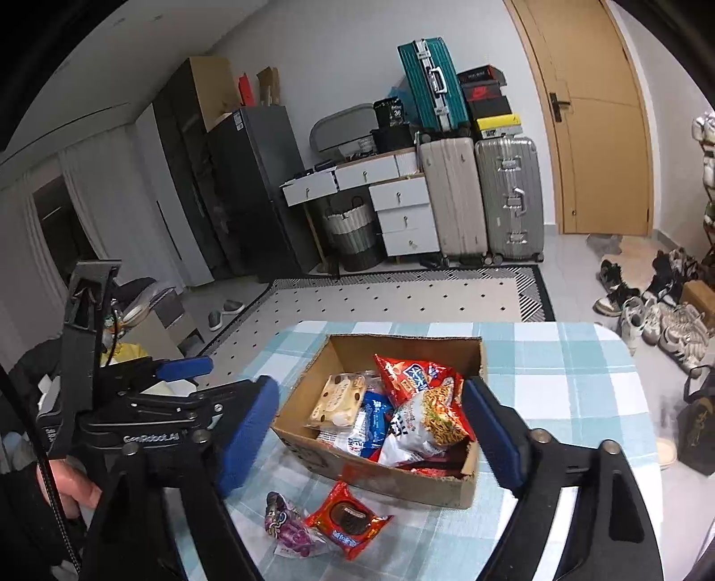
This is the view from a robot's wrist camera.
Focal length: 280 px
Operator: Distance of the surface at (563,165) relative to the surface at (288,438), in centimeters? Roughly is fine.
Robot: ~274 centimeters
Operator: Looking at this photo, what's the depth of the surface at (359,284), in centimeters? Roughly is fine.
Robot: ~205 centimeters
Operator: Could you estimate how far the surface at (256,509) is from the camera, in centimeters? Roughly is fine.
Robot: ~27 centimeters
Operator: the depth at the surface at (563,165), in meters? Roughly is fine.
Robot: ~1.76 meters
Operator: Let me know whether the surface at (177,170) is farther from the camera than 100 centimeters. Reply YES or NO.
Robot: YES
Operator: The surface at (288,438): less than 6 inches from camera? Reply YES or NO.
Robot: NO
